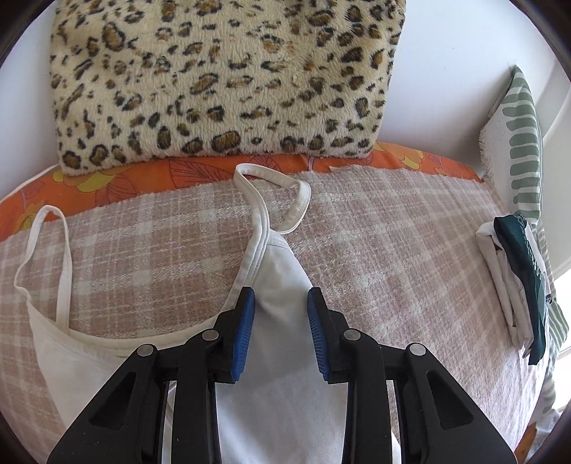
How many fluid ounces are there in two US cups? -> 16 fluid ounces
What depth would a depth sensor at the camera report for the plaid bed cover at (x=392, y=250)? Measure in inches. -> The plaid bed cover at (x=392, y=250) sits about 6.8 inches away.
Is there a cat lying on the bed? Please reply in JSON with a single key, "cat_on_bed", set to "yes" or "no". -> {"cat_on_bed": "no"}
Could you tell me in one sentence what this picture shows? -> Black gripper fingers reach over a white garment with thin straps lying on a checked bed cover, with a leopard-print cushion behind it and other folded or draped fabrics off to the right.
